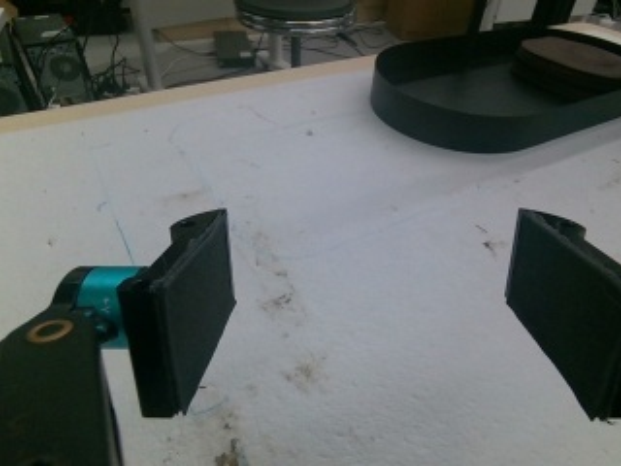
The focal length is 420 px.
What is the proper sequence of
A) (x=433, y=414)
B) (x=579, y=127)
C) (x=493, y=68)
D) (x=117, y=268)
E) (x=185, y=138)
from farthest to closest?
(x=493, y=68) → (x=579, y=127) → (x=185, y=138) → (x=433, y=414) → (x=117, y=268)

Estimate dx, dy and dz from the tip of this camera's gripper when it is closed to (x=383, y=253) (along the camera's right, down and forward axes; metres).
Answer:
(0.023, 0.003, 0.111)

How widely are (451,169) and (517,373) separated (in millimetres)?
154

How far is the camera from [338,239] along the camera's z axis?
0.230 m

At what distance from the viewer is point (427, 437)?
0.497ft

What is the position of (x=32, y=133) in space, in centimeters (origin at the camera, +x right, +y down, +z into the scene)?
(-19.7, -7.1, 30.8)

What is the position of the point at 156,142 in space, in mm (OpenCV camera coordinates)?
(-108, -63, 301)

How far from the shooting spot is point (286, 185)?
26.7 cm

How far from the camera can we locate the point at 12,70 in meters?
1.173

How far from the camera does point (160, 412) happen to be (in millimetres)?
76

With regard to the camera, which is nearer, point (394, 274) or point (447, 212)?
point (394, 274)

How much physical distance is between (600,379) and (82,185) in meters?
0.274

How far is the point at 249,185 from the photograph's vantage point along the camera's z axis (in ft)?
0.873

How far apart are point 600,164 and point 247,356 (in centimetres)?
28.9

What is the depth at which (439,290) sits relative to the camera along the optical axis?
20.5cm

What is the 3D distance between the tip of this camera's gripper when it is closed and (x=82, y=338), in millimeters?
70

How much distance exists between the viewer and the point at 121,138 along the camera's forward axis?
0.304 metres

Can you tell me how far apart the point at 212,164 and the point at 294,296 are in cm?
12.5

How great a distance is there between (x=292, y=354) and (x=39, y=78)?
149.5cm

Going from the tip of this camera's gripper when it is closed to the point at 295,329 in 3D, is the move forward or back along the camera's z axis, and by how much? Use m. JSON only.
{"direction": "forward", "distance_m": 0.074}

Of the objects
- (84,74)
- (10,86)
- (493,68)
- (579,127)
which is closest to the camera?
(579,127)

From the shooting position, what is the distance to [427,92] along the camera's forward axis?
1.254 ft

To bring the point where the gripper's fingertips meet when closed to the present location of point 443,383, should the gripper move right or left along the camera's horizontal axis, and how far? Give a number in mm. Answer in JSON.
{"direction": "right", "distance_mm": 38}

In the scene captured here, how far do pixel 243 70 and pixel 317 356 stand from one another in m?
2.047

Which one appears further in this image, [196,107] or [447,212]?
[196,107]

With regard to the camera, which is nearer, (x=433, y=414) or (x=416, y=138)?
(x=433, y=414)

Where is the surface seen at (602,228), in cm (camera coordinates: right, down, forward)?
(17.6, -0.3, 24.3)
